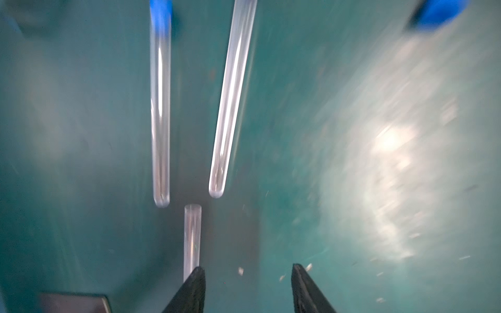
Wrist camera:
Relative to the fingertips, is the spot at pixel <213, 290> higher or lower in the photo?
In the photo, the spot at pixel <213, 290> appears lower than the fingertips.
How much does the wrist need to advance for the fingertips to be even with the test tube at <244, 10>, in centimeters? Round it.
The axial distance from the jaws to the test tube at <244, 10> is 10 cm.
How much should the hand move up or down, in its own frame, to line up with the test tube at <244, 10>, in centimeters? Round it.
The up/down move of the end effector in its own frame that lines it up with the test tube at <244, 10> is 13 cm up.
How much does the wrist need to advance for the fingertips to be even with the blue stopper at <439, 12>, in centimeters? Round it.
The axial distance from the jaws to the blue stopper at <439, 12> is 6 cm.
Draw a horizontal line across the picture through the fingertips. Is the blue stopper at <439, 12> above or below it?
In the picture, the blue stopper at <439, 12> is above the fingertips.
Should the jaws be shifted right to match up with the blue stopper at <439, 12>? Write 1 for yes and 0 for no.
1
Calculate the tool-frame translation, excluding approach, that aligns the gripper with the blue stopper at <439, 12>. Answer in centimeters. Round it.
To center the blue stopper at <439, 12> on the tool axis, the gripper moves 11 cm right and 12 cm up.
